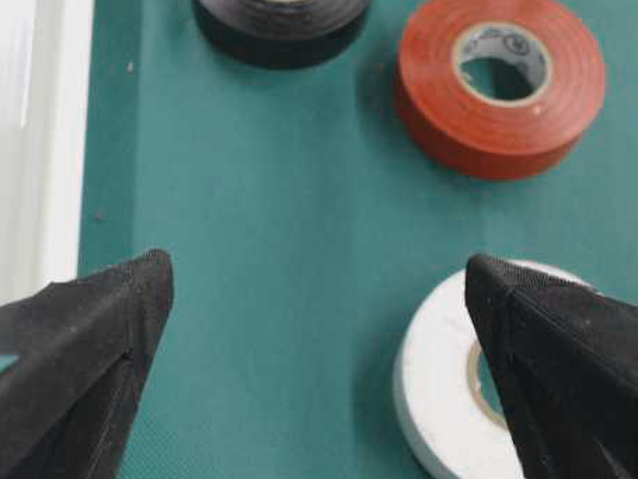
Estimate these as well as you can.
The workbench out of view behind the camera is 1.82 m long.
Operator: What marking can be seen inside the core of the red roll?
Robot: Dark printed marks
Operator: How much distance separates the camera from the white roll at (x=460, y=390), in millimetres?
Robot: The image puts the white roll at (x=460, y=390) at a depth of 268 millimeters.
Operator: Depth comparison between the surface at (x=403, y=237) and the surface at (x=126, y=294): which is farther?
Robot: When the surface at (x=403, y=237) and the surface at (x=126, y=294) are compared by camera distance, the farther is the surface at (x=403, y=237).
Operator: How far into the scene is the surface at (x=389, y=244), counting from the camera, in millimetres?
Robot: The range from the camera to the surface at (x=389, y=244) is 308 millimeters.
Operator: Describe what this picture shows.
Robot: Red, white and black rolls of tape lie on a green surface, with two dark gripper fingers reaching in from the lower corners and a white edge along the left.
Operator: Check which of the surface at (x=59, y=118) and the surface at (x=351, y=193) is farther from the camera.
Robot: Of the surface at (x=59, y=118) and the surface at (x=351, y=193), the one farther from the camera is the surface at (x=351, y=193).
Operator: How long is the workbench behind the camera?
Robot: The workbench is 1.82 m long.
